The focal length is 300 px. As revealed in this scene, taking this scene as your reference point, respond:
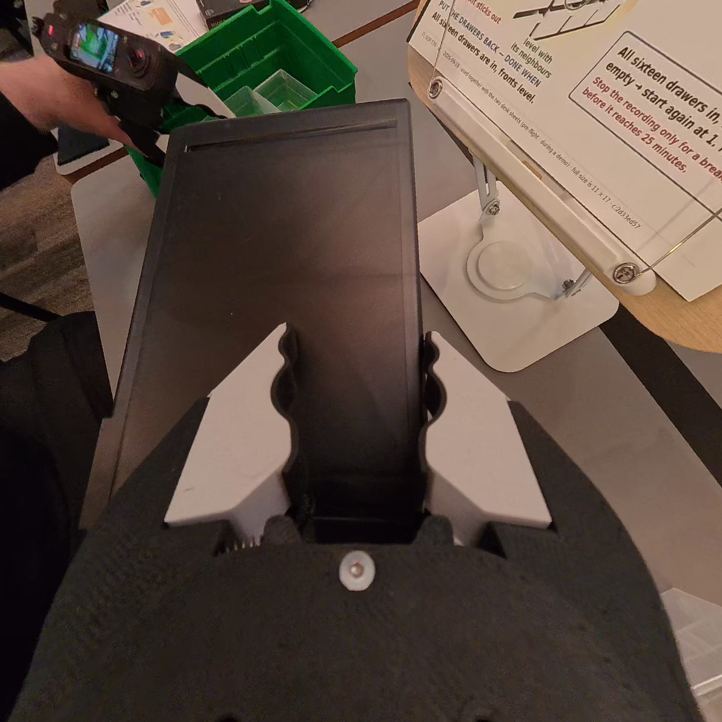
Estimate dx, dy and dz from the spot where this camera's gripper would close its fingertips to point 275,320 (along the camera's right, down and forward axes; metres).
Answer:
(-0.044, -0.006, 0.001)

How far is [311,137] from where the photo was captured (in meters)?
0.18

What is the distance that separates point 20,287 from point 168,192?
1889 millimetres

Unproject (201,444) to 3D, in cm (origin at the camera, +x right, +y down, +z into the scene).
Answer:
(-4.0, 2.1, 7.6)

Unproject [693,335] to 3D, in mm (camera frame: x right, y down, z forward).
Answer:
(191, -15, 174)

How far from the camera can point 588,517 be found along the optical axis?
2.41 inches

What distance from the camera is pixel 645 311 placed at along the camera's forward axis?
0.608 feet

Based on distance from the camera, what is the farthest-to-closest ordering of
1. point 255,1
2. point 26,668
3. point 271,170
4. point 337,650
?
1. point 255,1
2. point 26,668
3. point 271,170
4. point 337,650

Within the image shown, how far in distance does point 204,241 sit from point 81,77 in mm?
331

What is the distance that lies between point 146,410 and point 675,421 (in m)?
0.45

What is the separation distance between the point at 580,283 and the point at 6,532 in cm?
63.8

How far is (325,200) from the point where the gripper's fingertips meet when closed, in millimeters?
78

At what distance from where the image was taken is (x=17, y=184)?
5.121ft

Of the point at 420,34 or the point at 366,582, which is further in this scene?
the point at 420,34

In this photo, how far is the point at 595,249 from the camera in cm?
18.0

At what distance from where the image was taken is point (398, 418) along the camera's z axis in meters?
0.13

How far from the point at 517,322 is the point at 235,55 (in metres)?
0.54

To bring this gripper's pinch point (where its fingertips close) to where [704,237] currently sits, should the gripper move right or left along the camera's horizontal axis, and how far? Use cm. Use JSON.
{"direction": "right", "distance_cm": 18.3}

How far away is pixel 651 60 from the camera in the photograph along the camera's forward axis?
16.3cm

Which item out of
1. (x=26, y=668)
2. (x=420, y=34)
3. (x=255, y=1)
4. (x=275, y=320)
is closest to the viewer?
(x=275, y=320)

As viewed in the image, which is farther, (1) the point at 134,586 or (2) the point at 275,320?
(2) the point at 275,320

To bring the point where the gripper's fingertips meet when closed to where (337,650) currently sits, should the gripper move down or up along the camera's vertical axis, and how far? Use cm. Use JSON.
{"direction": "down", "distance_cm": 5.4}

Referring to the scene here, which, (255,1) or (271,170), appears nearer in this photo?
(271,170)

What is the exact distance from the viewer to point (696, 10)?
15.0 centimetres

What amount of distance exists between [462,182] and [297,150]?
31.5 cm

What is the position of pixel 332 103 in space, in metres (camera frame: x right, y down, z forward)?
(-0.034, -0.312, 0.368)

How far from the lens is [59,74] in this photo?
0.31 m
